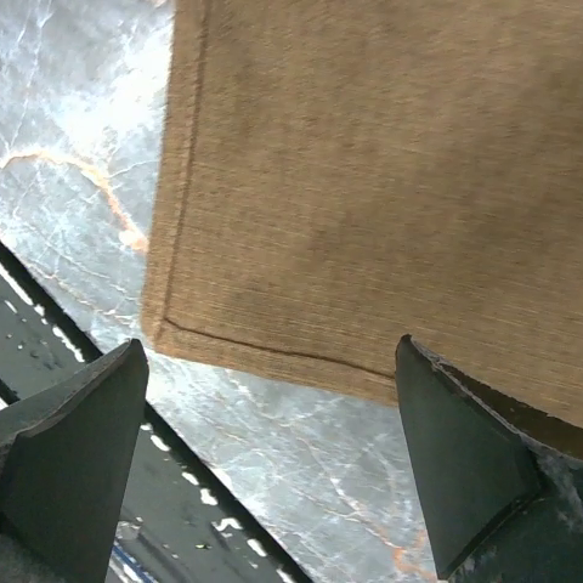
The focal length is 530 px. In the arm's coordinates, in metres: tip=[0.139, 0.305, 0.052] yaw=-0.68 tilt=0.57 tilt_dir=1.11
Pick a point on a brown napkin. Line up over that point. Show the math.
Brown napkin: pixel (484, 176)
Where the gripper would land: (287, 300)
Error right in the picture ~ 0.062 m
Error up in the picture ~ 0.045 m
Picture right, in the arm's axes = (cos(yaw), sin(yaw)) = (cos(-0.68), sin(-0.68)) = (0.778, -0.629)
Picture up, in the arm's axes = (-sin(yaw), cos(yaw)) = (0.629, 0.778)
Move = error right * picture right + error up * picture up = 0.062 * (0.778, -0.629) + 0.045 * (0.629, 0.778) = (0.077, -0.004) m
New position = tip + move = (0.139, 0.305) + (0.077, -0.004) = (0.216, 0.301) m
Distance to move = sqrt(0.077**2 + (-0.004)**2) = 0.077 m
Already lined up (within 0.02 m)? 0.077 >= 0.02, so no
